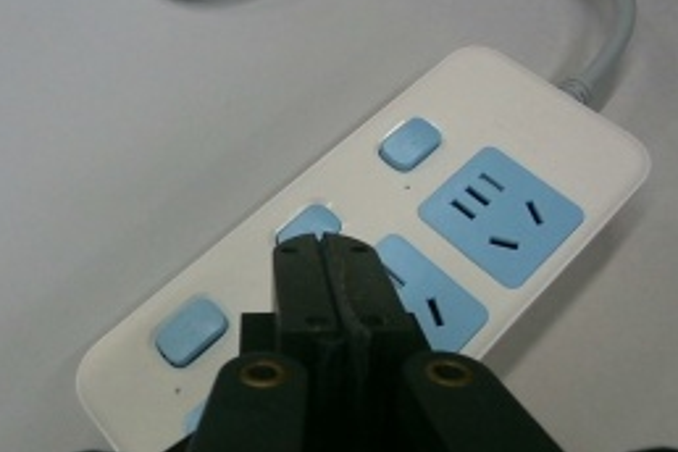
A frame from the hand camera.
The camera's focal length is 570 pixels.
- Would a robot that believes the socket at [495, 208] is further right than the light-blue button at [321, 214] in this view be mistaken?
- no
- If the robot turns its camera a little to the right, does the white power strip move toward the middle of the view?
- yes
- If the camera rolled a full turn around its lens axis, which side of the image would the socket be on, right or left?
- right
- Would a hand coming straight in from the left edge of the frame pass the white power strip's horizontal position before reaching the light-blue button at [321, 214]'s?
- no
